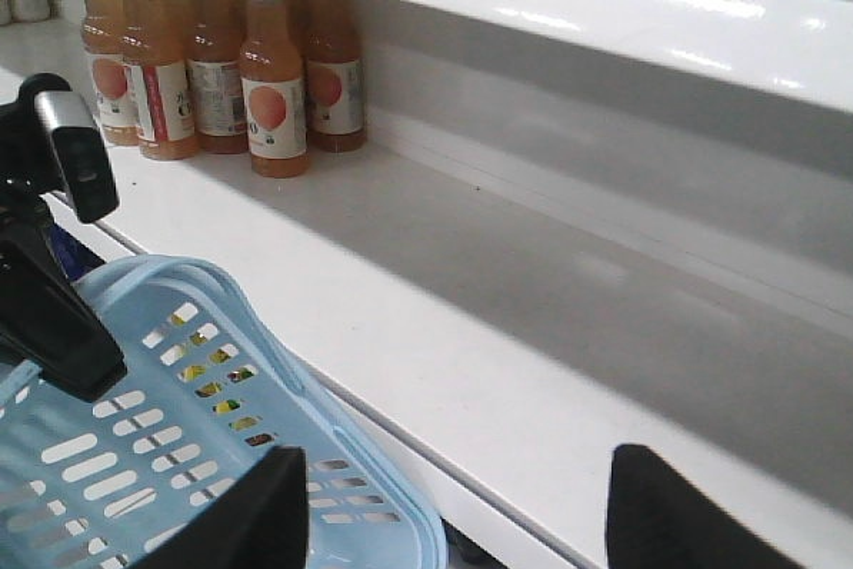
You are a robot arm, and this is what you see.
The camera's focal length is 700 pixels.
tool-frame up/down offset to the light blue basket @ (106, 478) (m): 0.16 down
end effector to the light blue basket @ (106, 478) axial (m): 0.25
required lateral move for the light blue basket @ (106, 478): left
